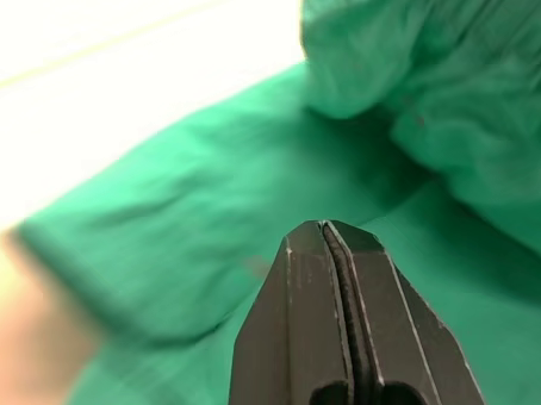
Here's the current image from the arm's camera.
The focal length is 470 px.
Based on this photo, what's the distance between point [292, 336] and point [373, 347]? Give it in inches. 0.4 in
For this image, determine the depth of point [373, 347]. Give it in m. 0.060 m
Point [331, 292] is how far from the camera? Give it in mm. 68 mm
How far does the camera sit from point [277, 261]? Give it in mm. 76 mm
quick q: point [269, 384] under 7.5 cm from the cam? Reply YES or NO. YES
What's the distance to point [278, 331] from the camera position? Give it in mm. 64 mm
